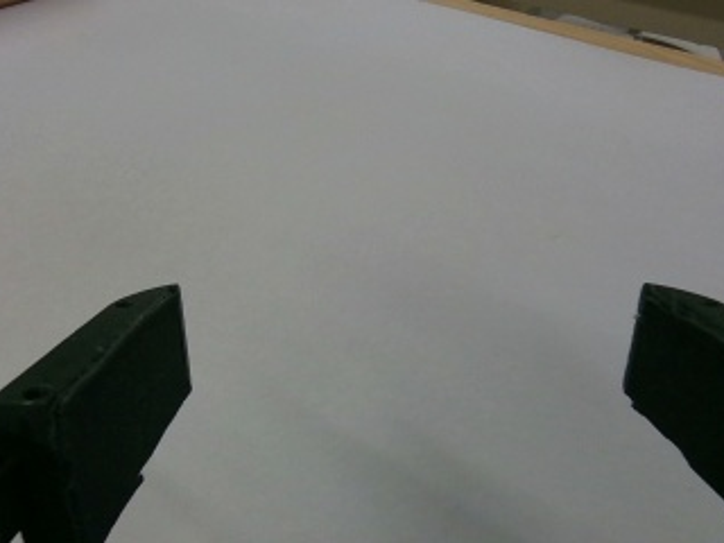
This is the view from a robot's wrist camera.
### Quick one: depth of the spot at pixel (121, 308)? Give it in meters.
Its depth is about 0.08 m.

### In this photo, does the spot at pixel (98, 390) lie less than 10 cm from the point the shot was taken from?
Yep.

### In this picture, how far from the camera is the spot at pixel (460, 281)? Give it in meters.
It's roughly 0.18 m from the lens.

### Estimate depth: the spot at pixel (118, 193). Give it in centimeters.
About 21 cm from the camera.

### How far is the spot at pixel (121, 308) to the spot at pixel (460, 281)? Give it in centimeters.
Best guess: 13 cm.

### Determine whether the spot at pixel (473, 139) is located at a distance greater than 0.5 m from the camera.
Nope.

